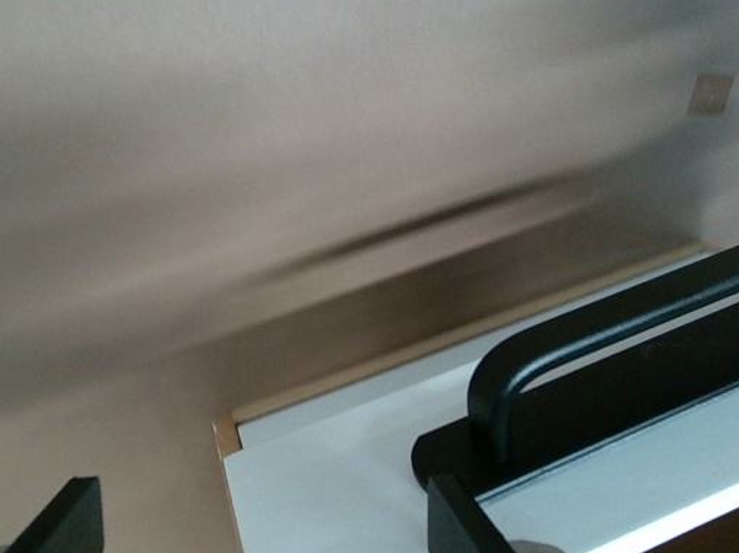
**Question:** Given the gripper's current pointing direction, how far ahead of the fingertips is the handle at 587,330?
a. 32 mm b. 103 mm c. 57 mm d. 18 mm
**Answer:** a

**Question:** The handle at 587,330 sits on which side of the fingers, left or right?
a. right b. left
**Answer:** a

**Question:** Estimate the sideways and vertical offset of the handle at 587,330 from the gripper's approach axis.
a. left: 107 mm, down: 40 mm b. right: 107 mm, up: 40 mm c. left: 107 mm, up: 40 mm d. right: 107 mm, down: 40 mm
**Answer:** b

